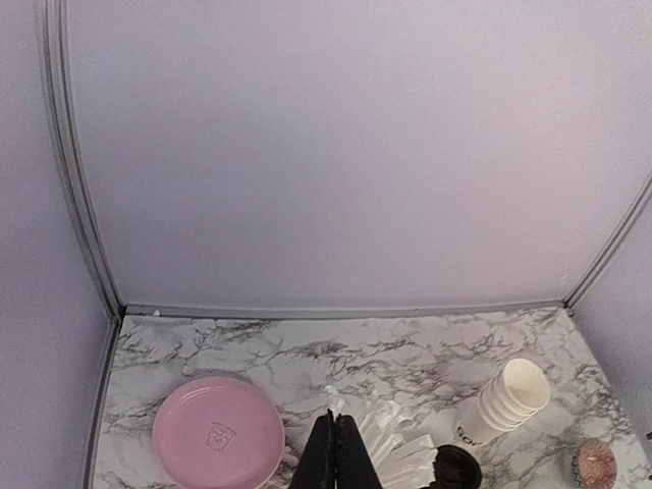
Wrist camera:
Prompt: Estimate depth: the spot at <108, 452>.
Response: Approximately 15.2 inches

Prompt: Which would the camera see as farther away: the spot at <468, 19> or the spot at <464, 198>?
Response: The spot at <464, 198>

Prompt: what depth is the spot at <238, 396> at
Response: Approximately 19.8 inches

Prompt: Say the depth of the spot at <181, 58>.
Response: Approximately 13.9 inches

